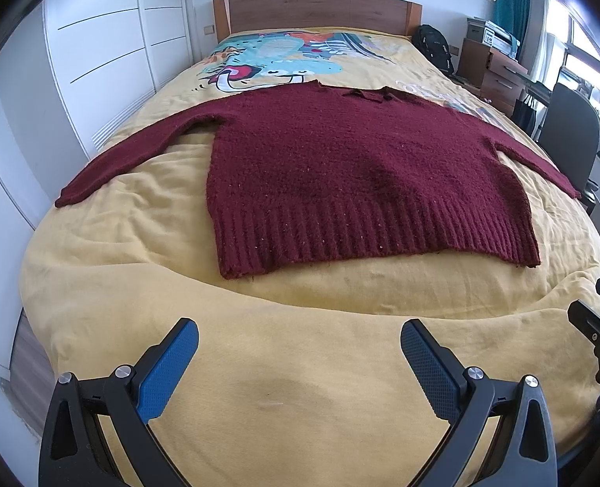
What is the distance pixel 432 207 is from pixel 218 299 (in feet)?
0.764

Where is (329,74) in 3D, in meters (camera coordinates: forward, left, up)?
(0.583, -0.089, 0.502)

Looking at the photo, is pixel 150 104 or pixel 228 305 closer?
pixel 228 305

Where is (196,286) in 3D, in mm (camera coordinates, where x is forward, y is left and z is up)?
(190, 88, -37)

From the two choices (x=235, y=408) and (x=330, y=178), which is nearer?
(x=235, y=408)

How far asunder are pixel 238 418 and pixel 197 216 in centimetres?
20.9

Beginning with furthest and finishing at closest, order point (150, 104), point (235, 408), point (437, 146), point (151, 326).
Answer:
1. point (150, 104)
2. point (437, 146)
3. point (151, 326)
4. point (235, 408)

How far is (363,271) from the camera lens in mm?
216

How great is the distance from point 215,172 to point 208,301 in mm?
170

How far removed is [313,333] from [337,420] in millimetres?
65

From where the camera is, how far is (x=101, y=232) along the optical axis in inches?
9.76

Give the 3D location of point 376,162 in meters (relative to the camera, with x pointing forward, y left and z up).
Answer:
(0.283, -0.096, 0.103)

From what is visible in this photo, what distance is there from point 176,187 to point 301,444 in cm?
31.3

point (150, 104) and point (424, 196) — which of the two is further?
point (150, 104)

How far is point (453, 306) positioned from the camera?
0.196m

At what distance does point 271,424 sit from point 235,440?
0.089 feet

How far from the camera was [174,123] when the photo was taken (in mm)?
391

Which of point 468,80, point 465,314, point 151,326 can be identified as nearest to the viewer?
point 151,326

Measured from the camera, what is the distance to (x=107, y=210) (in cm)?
27.6

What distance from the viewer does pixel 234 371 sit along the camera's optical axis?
0.141m

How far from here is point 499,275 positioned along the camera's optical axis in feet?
0.667

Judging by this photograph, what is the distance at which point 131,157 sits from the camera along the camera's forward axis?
0.345 m

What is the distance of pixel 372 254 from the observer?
0.725 ft
